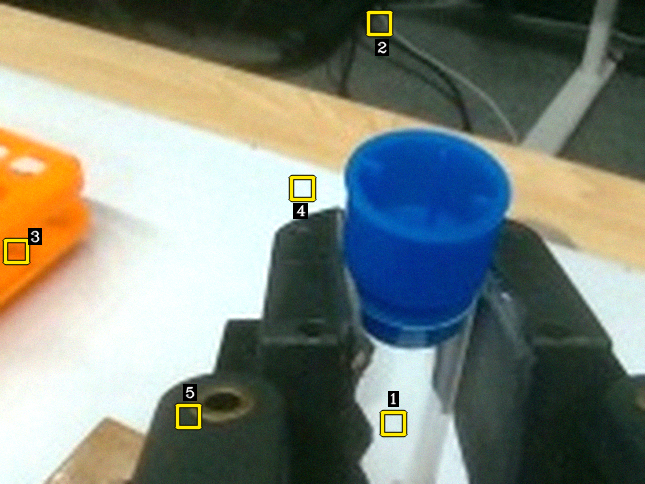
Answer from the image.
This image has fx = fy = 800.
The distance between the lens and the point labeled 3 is 33.3 centimetres.
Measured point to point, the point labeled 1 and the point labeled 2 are 195.7 centimetres apart.
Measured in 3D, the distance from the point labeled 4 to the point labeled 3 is 14.1 centimetres.
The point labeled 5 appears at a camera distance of 6.7 centimetres.
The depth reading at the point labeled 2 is 195.8 centimetres.
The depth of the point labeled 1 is 8.6 centimetres.
